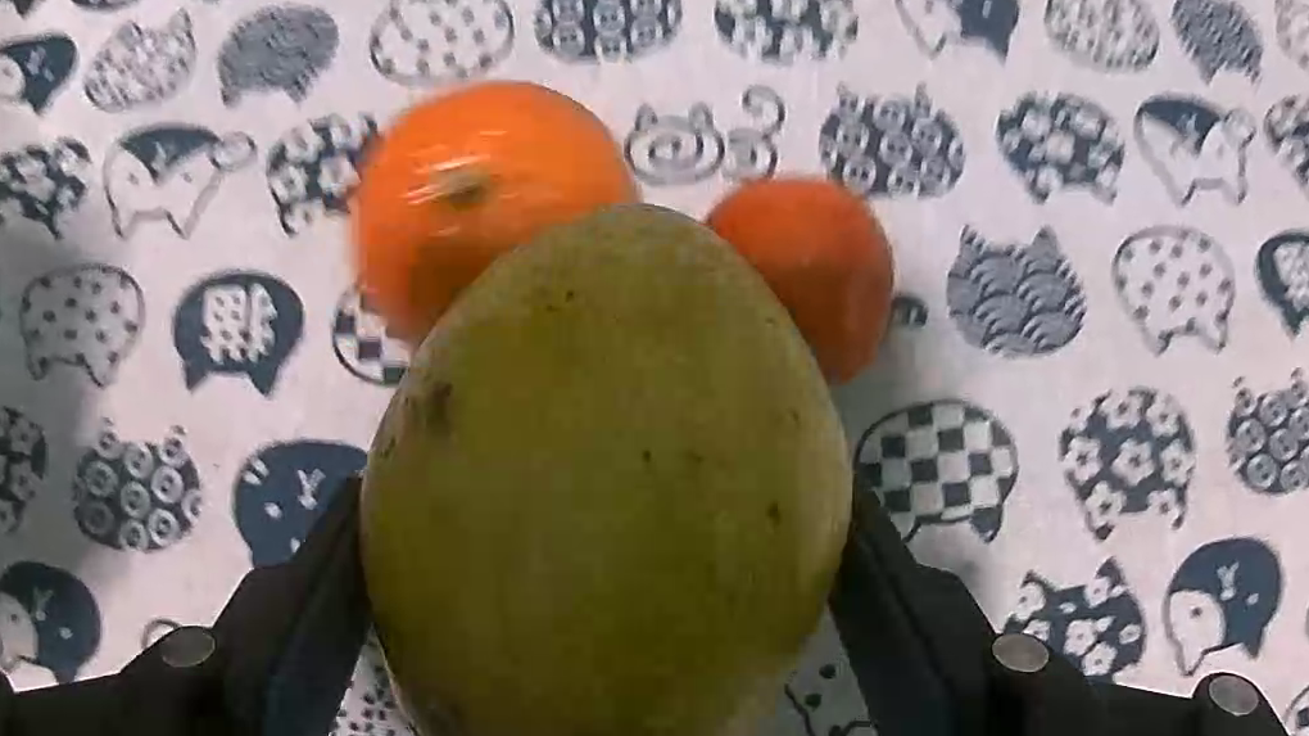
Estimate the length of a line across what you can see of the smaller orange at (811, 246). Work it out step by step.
Physical size ≈ 4.1 cm
Edge pixels: (760, 181), (882, 337)
Size in pixels = sqrt((882 - 760)^2 + (337 - 181)^2) = 198 px
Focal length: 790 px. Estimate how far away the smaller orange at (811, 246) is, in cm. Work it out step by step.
Depth = focal length * physical size / size in pixels = 790 * 4.1 / 198 = 16.4 cm
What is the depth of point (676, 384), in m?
0.084
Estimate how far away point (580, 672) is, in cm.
7.9
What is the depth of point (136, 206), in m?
0.200
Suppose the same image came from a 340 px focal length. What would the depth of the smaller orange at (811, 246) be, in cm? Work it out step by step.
Depth = focal length * physical size / size in pixels = 340 * 4.1 / 198 = 7.0 cm
